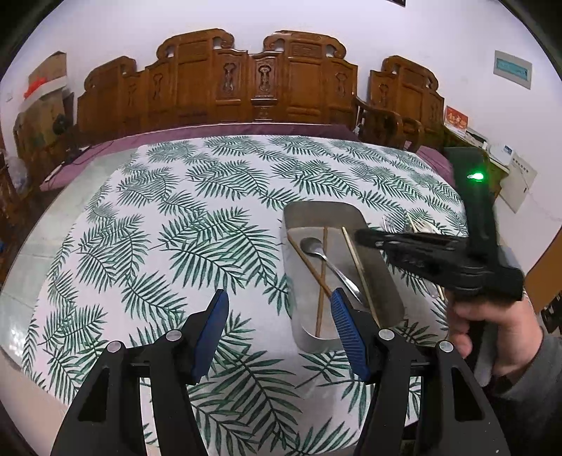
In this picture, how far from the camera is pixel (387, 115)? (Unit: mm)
807
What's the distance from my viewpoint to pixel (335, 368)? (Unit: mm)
206
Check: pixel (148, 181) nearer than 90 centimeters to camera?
Yes
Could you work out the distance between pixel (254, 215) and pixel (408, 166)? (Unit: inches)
23.3
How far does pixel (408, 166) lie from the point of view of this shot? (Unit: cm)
62.8
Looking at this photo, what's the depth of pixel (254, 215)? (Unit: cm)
37.9
